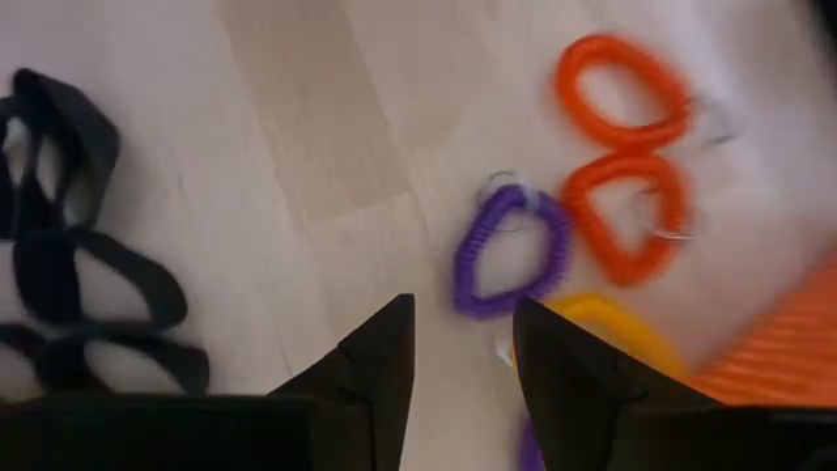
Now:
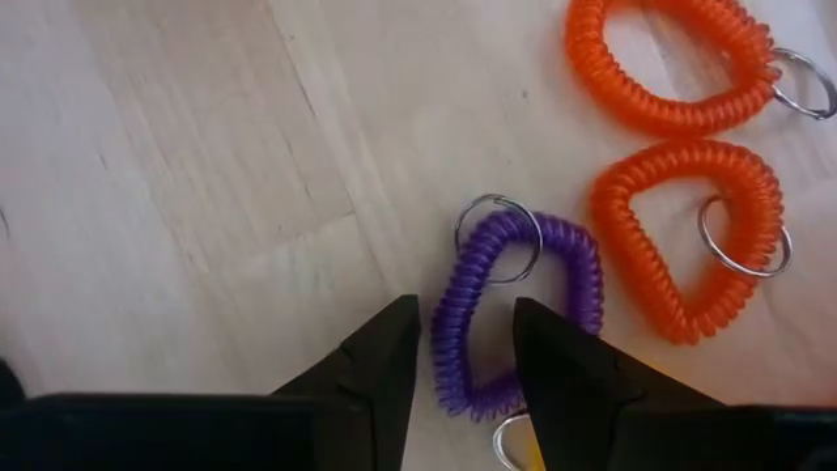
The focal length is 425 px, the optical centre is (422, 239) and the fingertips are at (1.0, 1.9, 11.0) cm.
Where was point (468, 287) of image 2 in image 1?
[481, 235]
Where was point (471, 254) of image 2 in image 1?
[484, 215]
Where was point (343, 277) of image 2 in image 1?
[401, 232]
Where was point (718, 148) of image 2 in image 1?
[653, 159]
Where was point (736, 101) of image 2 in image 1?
[665, 128]
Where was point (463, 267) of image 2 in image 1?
[478, 223]
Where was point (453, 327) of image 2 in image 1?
[468, 260]
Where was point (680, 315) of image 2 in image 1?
[627, 268]
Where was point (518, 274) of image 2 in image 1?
[517, 227]
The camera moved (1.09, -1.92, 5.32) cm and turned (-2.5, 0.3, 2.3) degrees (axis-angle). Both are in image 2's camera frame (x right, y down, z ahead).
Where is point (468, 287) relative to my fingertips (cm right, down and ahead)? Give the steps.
In image 1: (481, 235)
Lens distortion: small
With the camera's turn undone = (481, 235) rotated by (2.5, -0.3, -2.3) degrees = (478, 214)
Disparity in y = 214 − 287 = -73 px
Pixels from centre = 214 − 239 = -25 px
Depth = (focal length × move down − pixels from centre × move ahead) ÷ disparity = (425 × (-1.92) − (-25) × 5.32) ÷ (-73) = (-816 − (-133)) ÷ (-73) = -683 ÷ (-73) = 9.4 cm
Right of the camera = (x − centre x) × depth ÷ focal length = (468 − 422) × 9.4 ÷ 425 = 1.0 cm
Down from the camera = (y − centre y) × depth ÷ focal length = (287 − 239) × 9.4 ÷ 425 = 1.1 cm
From the fingertips = (right, down, depth) − fingertips = (1.0, 1.1, 9.4) − (1.0, 1.9, 11.0) = (0.0, -0.8, -1.6) cm
If I closed now, would that point be between the fingertips? maybe
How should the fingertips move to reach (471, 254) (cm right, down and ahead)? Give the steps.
In image 1: (484, 215)
Lens distortion: small
With the camera's turn undone = (484, 215) rotated by (2.5, -0.3, -2.3) degrees = (481, 194)
Disparity in y = 194 − 254 = -60 px
Pixels from centre = 194 − 239 = -45 px
Depth = (focal length × move down − pixels from centre × move ahead) ÷ disparity = (425 × (-1.92) − (-45) × 5.32) ÷ (-60) = (-816 − (-239.4)) ÷ (-60) = -576.6 ÷ (-60) = 9.6 cm
Right of the camera = (x − centre x) × depth ÷ focal length = (471 − 422) × 9.6 ÷ 425 = 1.1 cm
Down from the camera = (y − centre y) × depth ÷ focal length = (254 − 239) × 9.6 ÷ 425 = 0.3 cm
From the fingertips = (right, down, depth) − fingertips = (1.1, 0.3, 9.6) − (1.0, 1.9, 11.0) = (0.1, -1.6, -1.4) cm
If I closed now, would that point be between the fingertips? no
